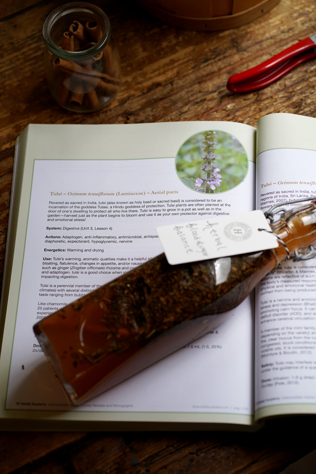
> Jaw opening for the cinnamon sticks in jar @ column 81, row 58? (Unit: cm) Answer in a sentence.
The estimated width of the cinnamon sticks in jar @ column 81, row 58 is 6.5 cm.
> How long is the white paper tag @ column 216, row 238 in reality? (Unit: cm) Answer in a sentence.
The maximum extent of the white paper tag @ column 216, row 238 is roughly 8.1 cm.
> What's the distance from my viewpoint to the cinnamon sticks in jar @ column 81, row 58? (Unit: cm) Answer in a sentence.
The camera is separated from the cinnamon sticks in jar @ column 81, row 58 by 45.8 cm.
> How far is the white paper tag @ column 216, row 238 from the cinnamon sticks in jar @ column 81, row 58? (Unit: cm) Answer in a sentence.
The direct distance between the white paper tag @ column 216, row 238 and the cinnamon sticks in jar @ column 81, row 58 works out to 19.4 cm.
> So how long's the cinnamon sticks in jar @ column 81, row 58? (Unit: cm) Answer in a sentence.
Judging from the image, the cinnamon sticks in jar @ column 81, row 58 is about 9.7 cm long.
